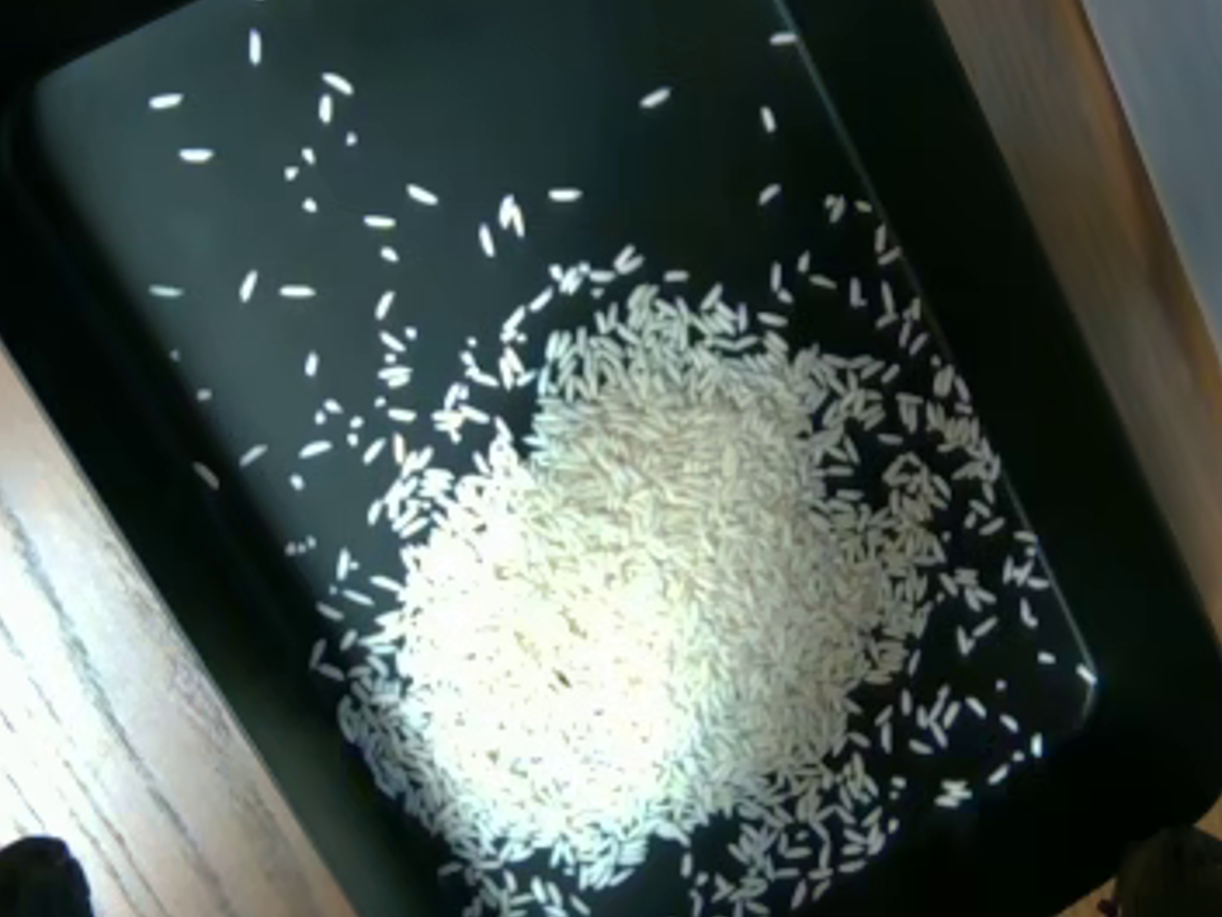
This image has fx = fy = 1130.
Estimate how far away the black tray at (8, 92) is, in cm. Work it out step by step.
True size ≈ 19.4 cm
Edge pixels: (187, 631), (986, 134)
Apparent size = sqrt((986 - 187)^2 + (631 - 134)^2) = 941 px
Depth = focal length * true size / apparent size = 1130 * 19.4 / 941 = 23.3 cm
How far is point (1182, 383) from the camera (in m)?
0.285
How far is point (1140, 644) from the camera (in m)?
0.270
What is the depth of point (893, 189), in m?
0.257
